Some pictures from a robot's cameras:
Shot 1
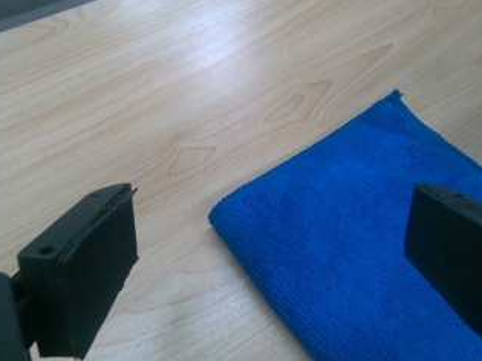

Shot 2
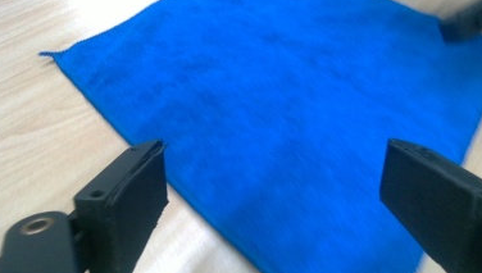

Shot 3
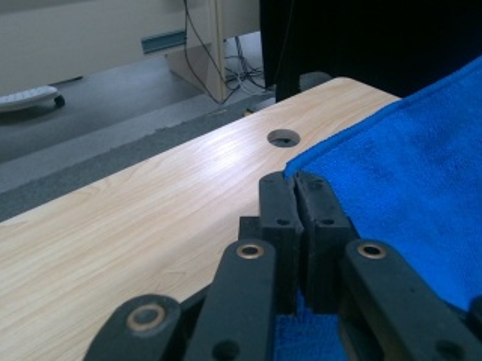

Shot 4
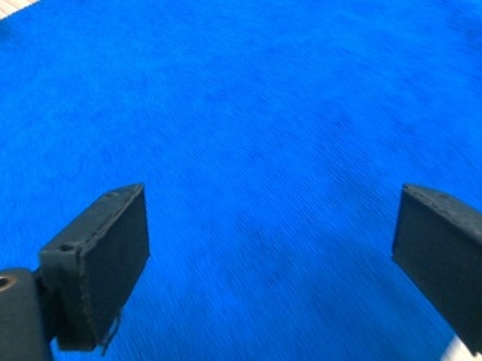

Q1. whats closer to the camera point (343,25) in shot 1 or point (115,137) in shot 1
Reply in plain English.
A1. Weighing point (343,25) in shot 1 against point (115,137) in shot 1 for camera distance, the nearer is point (115,137) in shot 1.

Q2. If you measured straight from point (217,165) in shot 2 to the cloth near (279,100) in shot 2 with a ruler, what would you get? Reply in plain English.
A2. The direct distance between point (217,165) in shot 2 and the cloth near (279,100) in shot 2 works out to 7.0cm.

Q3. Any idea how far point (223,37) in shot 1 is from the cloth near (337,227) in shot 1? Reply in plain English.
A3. Straight-line distance, point (223,37) in shot 1 to the cloth near (337,227) in shot 1: 17.1cm.

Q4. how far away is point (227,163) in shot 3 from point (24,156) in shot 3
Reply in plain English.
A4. Measured point to point, point (24,156) in shot 3 and point (227,163) in shot 3 are 135.0cm apart.

